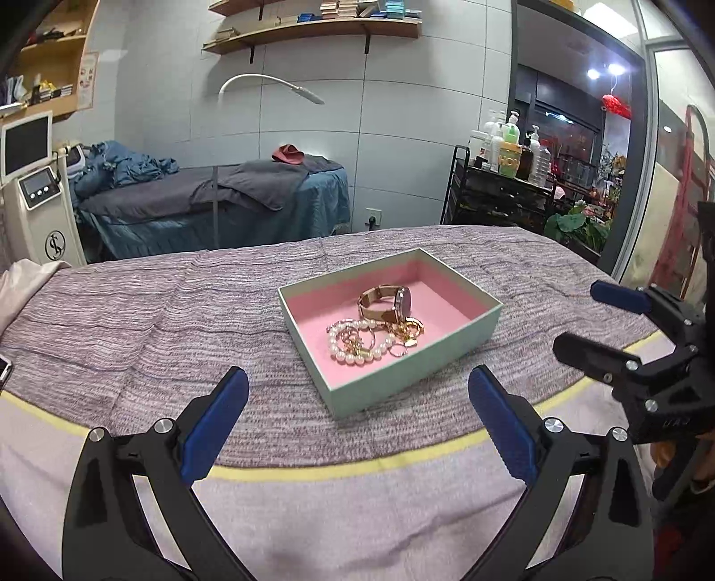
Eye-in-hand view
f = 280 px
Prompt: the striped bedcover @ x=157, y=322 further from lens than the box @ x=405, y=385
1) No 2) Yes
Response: 2) Yes

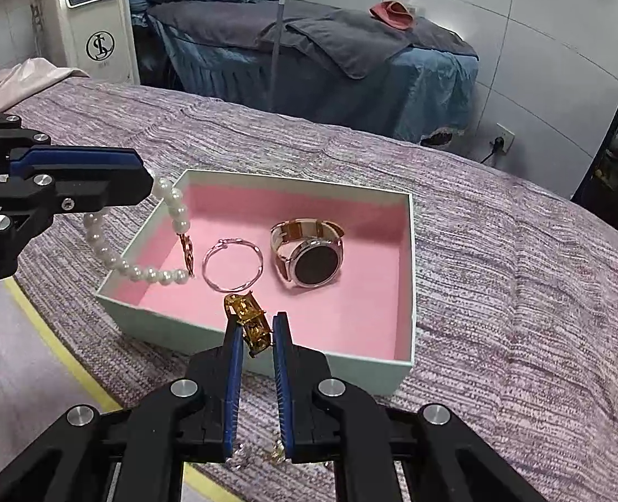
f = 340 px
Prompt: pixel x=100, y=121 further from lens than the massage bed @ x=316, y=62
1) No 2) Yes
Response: 1) No

